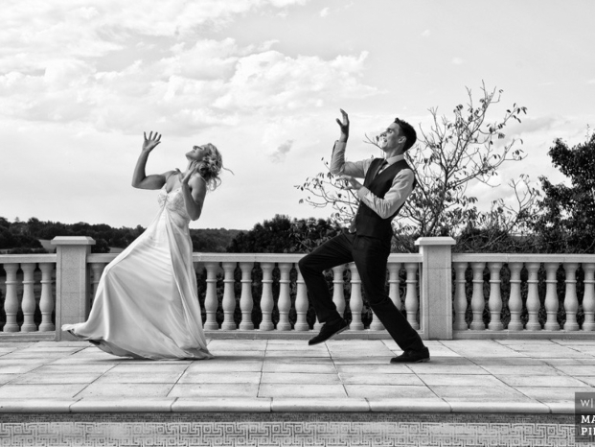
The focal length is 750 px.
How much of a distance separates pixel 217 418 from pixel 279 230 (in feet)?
59.8

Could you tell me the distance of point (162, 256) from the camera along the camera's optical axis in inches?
261

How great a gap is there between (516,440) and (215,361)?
9.45 ft

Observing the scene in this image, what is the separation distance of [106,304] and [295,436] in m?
2.66

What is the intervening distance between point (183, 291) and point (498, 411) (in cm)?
307

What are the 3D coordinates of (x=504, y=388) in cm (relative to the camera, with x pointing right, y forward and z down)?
(145, 522, 115)

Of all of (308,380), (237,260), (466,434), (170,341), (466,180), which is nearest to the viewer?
(466,434)

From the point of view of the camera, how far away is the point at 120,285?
651 centimetres

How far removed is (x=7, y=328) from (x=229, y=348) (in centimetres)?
283

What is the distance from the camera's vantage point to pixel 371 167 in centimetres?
629

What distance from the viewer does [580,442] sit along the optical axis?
446 centimetres

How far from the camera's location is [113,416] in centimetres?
447

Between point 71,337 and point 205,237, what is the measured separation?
3.49m

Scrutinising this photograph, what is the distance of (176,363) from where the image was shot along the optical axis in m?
6.31

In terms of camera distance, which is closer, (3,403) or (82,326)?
(3,403)

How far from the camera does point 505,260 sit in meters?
8.37

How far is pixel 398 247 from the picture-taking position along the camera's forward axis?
12.8 m

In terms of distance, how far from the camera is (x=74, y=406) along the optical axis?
4.51m

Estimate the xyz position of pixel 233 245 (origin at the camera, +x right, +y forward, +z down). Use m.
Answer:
(-2.13, 24.92, 0.72)

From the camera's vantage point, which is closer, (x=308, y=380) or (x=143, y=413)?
(x=143, y=413)

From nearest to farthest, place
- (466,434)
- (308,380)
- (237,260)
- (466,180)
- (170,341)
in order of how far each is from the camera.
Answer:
1. (466,434)
2. (308,380)
3. (170,341)
4. (237,260)
5. (466,180)

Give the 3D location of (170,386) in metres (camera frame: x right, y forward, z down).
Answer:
(-0.89, 5.22, 1.13)
